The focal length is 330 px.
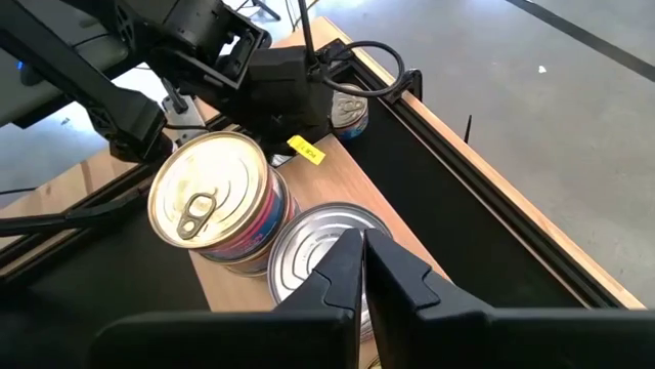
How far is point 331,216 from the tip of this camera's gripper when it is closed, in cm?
12.8

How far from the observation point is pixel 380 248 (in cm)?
8.7

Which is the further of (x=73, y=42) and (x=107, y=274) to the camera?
(x=73, y=42)

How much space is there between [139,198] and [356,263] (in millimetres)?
591

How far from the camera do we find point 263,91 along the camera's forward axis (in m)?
0.326

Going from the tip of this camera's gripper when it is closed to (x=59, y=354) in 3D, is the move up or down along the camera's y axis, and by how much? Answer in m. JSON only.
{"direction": "down", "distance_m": 0.230}

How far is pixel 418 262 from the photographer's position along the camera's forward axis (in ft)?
0.256

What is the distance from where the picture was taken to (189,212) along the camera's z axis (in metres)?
0.226

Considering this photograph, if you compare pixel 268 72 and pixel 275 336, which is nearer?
pixel 275 336

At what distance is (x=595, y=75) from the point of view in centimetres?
146.8

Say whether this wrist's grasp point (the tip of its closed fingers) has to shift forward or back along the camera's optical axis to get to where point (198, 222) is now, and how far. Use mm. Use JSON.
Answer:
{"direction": "forward", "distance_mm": 112}

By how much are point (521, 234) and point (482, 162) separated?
11.1 centimetres

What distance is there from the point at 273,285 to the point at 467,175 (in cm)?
33.9

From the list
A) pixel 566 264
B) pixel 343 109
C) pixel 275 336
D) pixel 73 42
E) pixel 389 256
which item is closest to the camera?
pixel 275 336

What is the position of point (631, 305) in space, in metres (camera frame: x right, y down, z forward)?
(0.321, 0.130, 0.354)

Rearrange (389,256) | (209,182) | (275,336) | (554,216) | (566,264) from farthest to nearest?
(554,216) → (566,264) → (209,182) → (389,256) → (275,336)

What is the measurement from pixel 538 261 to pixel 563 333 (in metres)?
0.440

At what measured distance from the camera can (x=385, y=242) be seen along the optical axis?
0.091 m

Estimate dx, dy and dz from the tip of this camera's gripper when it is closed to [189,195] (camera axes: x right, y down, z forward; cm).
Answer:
(-11.1, -1.1, 12.5)

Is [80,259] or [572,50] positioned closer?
[80,259]

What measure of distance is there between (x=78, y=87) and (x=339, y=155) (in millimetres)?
315

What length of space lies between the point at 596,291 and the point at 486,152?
113.4cm

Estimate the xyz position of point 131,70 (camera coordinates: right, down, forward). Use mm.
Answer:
(-463, -264, 759)

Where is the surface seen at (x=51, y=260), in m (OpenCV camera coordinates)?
(-0.480, 0.130, 0.562)

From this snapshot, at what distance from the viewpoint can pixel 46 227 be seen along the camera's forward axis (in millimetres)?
499

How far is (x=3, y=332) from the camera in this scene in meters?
0.521

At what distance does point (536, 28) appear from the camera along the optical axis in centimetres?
166.5
